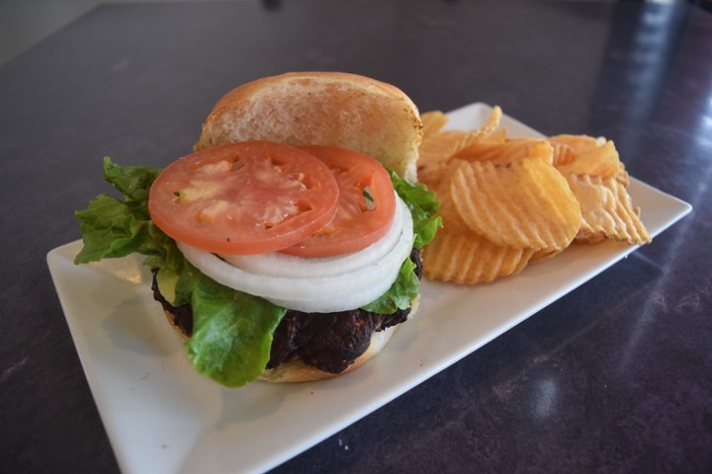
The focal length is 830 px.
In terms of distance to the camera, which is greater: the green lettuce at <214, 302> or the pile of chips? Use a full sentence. Of the two, the green lettuce at <214, 302> and the pile of chips, the farther is the pile of chips.
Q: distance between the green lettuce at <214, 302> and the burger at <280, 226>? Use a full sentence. The real-world distance between the green lettuce at <214, 302> and the burger at <280, 226> is approximately 1.7 in.
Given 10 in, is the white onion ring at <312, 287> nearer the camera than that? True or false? false
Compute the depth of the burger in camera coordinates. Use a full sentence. In this image, the depth of the burger is roughly 13.6 in.
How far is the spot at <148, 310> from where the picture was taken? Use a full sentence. Looking through the camera, the spot at <148, 310> is about 16.2 in away.
